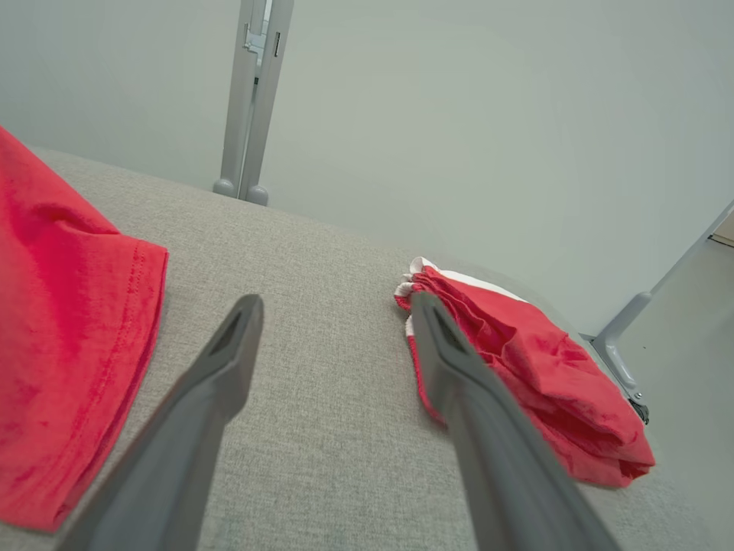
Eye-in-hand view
distance from camera to the point at (650,32)? Measure in centimeters.
Roughly 56.3 cm.
Compute the depth of the point at (573,262) in camera coordinates. Measure in centimeters.
Roughly 76.7 cm.
How much deeper does the point at (430,304) sit in the image than the point at (146,460)? Measure in centimeters.
Roughly 4.5 cm.
From where this photo was taken, how far away is the point at (478,243)? Measure in centimeters.
Roughly 73.6 cm.
what's the real distance the point at (201,80) to the point at (146,460)
Measure in centimeters.
Roughly 64.4 cm.
So how far away from us is the point at (270,102) in this picture? Measure in centimeters.
Roughly 59.5 cm.
How far is the point at (201,80) from where the picture was taken? Measure in centimeters.
Roughly 55.8 cm.
